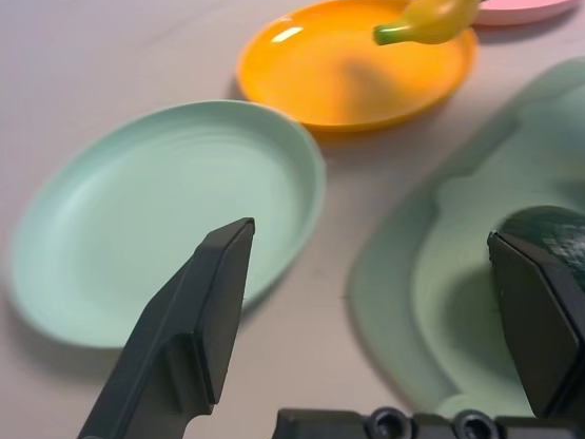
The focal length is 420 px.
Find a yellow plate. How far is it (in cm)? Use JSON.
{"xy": [337, 63], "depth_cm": 37.6}
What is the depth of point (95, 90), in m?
0.426
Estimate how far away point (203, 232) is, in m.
0.279
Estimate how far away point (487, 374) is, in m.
0.188
